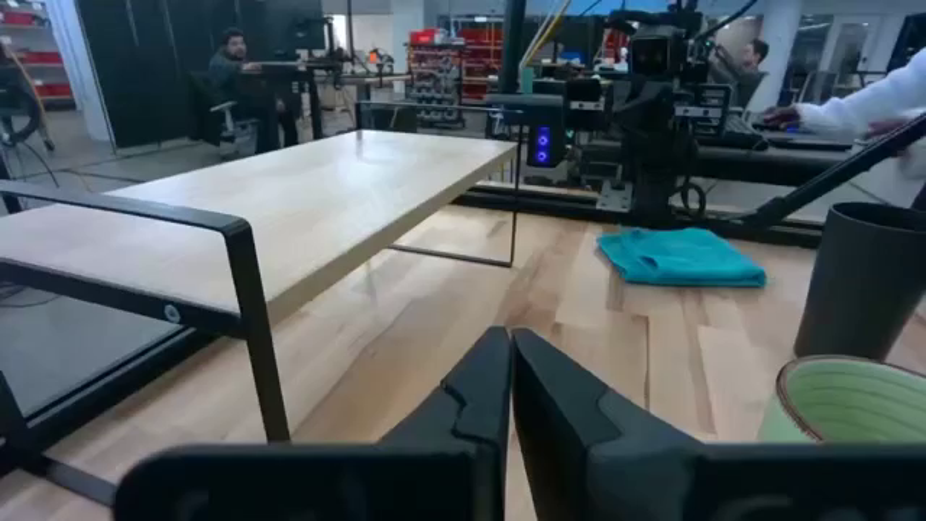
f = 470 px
Suppose the green mug at [847, 398] and the tall black cup at [865, 291] were shifted, keeping their distances from the camera, so it looked straight through both. Which would be in front, the green mug at [847, 398] or the tall black cup at [865, 291]?
[A] the green mug [B] the tall black cup
A
Suppose scene points in front of the lens get negative z values. Which object's z is the maximum of the two, the tall black cup at [865, 291] or the green mug at [847, 398]?
[A] the green mug [B] the tall black cup
A
To look directly at the tall black cup at [865, 291], should a person sharing the camera's viewpoint turn left or right?
[A] left [B] right
B
Suppose someone pokes the green mug at [847, 398] so it slides left in the picture; does it go away from the centre or toward the centre of the frame?
[A] toward the centre [B] away from the centre
A
For the tall black cup at [865, 291] to switch to the other side of the gripper, must it move right or left in the camera's view?
[A] left [B] right
A
If the wrist turned the camera away from the green mug at [847, 398], would it be turning left or right?
[A] left [B] right
A
